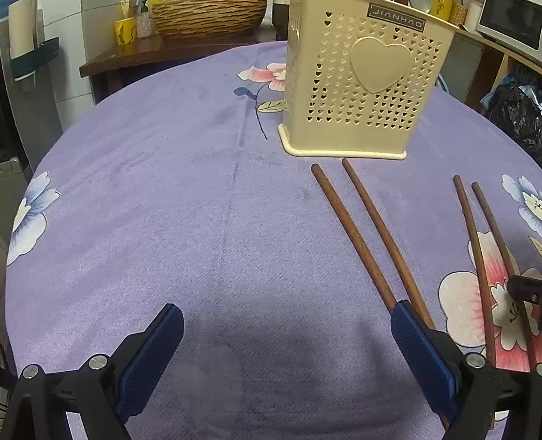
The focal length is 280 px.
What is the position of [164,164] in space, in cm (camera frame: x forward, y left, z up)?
(22.8, 9.4, 4.9)

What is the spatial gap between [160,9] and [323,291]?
0.88 m

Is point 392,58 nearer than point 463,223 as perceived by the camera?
Yes

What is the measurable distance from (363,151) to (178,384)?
248mm

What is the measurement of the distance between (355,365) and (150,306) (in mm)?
116

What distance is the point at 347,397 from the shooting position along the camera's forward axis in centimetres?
11.3

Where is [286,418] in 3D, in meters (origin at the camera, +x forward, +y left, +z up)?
(0.106, -0.006, -0.093)

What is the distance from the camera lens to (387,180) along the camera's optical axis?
0.23 metres

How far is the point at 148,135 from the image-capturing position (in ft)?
0.86

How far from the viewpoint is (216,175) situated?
0.724 ft

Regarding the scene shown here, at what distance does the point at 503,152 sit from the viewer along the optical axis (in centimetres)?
32.9

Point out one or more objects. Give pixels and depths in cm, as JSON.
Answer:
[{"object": "cream holder", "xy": [359, 75], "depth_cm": 19.3}, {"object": "purple flowered cloth", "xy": [178, 205], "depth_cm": 19.5}]

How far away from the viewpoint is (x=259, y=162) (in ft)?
0.77

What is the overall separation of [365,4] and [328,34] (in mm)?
39

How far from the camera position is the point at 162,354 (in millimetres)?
89

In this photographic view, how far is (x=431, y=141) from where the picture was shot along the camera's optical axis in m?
0.31

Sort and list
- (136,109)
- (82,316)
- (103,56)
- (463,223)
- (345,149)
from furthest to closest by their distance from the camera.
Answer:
(103,56)
(136,109)
(345,149)
(463,223)
(82,316)

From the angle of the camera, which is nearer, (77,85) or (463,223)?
(463,223)
